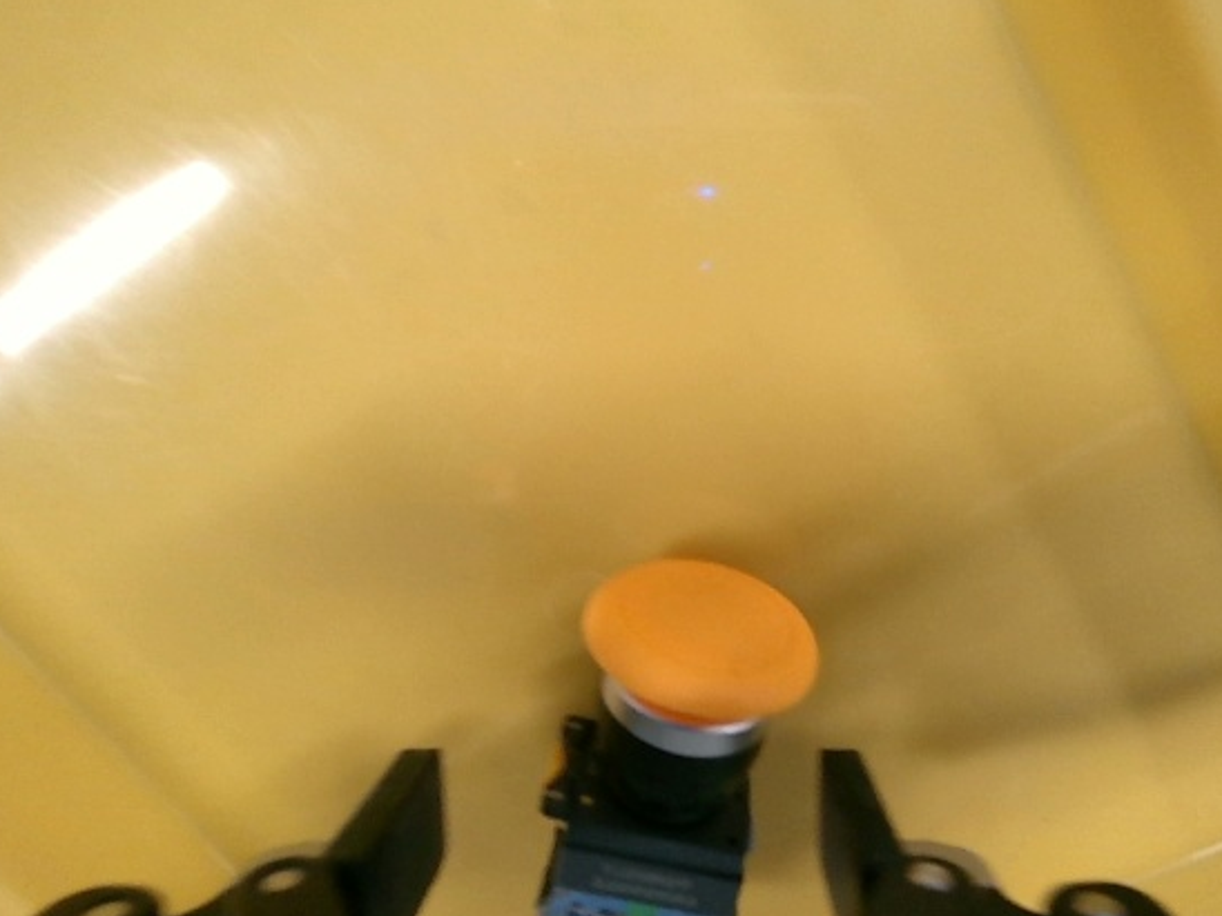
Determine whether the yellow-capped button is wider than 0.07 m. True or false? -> False
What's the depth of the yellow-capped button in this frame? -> 0.133 m
